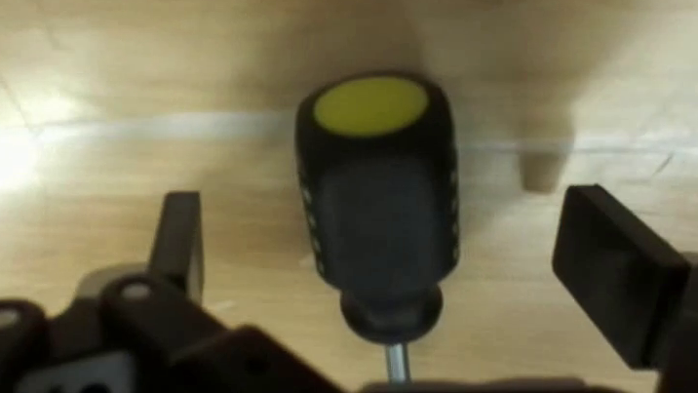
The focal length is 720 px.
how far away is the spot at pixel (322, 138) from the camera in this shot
Somewhere near 14.0 cm.
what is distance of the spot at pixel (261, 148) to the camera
That's 16.0 cm.
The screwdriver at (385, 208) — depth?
14.4 cm or so.
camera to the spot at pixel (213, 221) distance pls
It's about 17.2 cm away.
